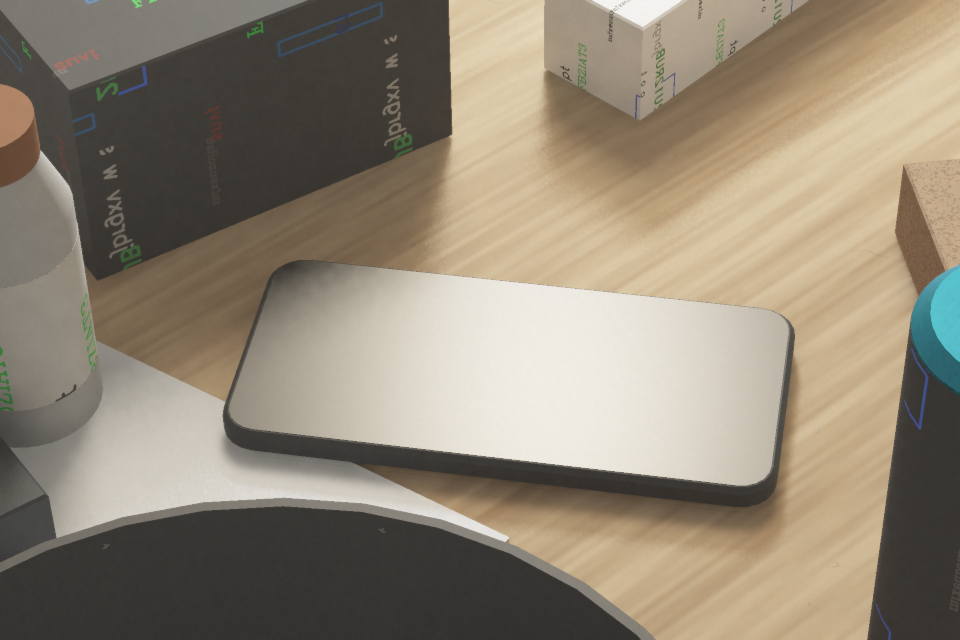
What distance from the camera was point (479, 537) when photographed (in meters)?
0.654

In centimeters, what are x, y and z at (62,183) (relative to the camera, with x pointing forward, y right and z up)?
(70.8, -11.5, 3.7)

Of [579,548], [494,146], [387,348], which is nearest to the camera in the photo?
[579,548]

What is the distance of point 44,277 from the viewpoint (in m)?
0.705

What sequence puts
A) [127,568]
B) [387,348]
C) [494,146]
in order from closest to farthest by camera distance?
[127,568], [387,348], [494,146]

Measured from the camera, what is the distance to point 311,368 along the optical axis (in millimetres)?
753

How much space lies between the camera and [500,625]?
65.4 centimetres

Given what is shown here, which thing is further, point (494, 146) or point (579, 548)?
point (494, 146)

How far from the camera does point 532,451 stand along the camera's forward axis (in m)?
0.727

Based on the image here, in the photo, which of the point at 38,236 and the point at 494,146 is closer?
the point at 38,236

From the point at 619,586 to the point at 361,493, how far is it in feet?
0.260

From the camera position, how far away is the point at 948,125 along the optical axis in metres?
0.845

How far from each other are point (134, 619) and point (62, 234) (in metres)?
0.111

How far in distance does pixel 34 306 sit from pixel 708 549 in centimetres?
19.7

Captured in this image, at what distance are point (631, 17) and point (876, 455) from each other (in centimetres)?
17.6

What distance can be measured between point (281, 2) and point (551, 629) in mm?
229

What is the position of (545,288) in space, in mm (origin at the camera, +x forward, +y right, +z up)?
(777, 20, 9)

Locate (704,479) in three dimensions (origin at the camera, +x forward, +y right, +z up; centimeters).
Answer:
(71.8, 6.2, -4.4)

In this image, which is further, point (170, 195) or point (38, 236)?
point (170, 195)

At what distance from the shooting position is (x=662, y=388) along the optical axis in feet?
2.443

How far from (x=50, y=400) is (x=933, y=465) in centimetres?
26.7

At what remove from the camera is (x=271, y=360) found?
0.755 m

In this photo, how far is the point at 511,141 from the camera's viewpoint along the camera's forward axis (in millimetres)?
843
